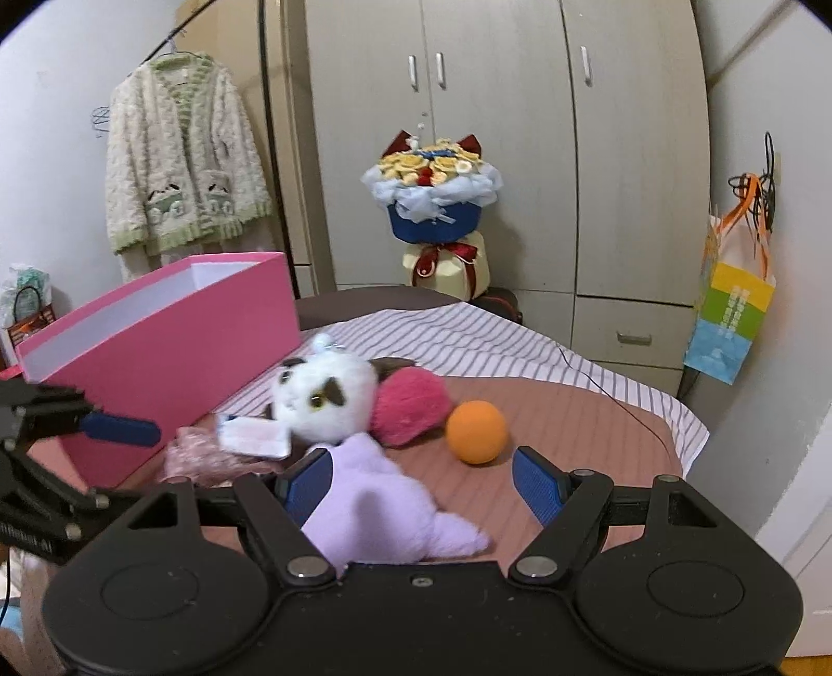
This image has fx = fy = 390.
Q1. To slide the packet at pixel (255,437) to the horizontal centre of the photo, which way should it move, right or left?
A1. right

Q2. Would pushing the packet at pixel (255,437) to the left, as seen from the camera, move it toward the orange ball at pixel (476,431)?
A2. no

